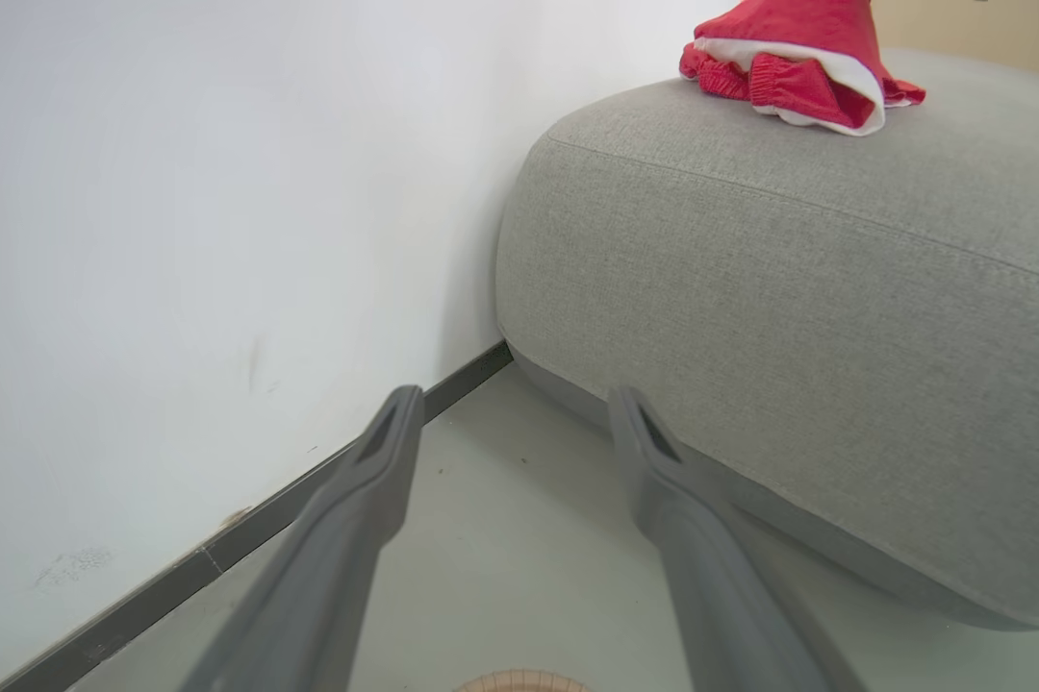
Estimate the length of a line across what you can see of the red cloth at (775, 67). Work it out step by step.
Physical size ≈ 16.6 cm
Edge pixels: (680, 67), (884, 67)
Size in pixels = 884 - 680 = 204 px
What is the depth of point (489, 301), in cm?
58.2
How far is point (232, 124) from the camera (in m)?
0.290
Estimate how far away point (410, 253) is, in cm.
45.1
